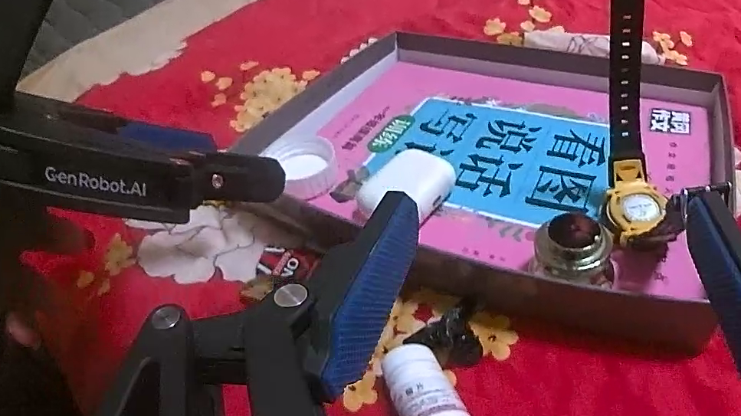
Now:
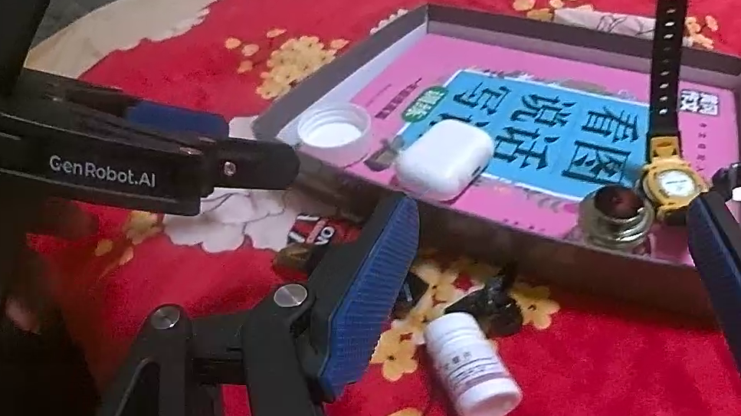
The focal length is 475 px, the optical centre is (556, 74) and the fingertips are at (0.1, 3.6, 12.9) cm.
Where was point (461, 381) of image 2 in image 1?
[414, 413]
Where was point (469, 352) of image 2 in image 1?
[422, 384]
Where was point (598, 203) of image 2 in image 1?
[552, 233]
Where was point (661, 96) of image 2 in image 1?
[622, 118]
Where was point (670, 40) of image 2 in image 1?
[628, 60]
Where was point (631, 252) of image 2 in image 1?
[589, 281]
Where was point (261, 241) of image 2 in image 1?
[231, 273]
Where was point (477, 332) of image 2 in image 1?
[432, 364]
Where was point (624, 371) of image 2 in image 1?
[586, 401]
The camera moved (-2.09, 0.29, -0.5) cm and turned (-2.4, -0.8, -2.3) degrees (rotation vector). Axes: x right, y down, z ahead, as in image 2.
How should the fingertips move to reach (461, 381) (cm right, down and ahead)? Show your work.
Match in image 1: (414, 413)
Lens distortion: too large to triangulate
Depth by eye: about 15.2 cm
Right of the camera: about -3.6 cm
Down from the camera: about 11.8 cm
Offset = (right, down, depth) - fingertips = (-3.6, 11.8, 15.2) - (0.1, 3.6, 12.9) = (-3.7, 8.2, 2.3) cm
Would the fingertips close on that exact spot? no
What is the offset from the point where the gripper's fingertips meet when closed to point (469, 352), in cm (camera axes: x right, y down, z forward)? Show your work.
Match in image 1: (422, 384)
Lens distortion: too large to triangulate
Depth by eye: about 16.3 cm
Right of the camera: about -3.4 cm
Down from the camera: about 11.1 cm
Offset = (right, down, depth) - fingertips = (-3.4, 11.1, 16.3) - (0.1, 3.6, 12.9) = (-3.5, 7.5, 3.4) cm
Would the fingertips close on that exact spot? no
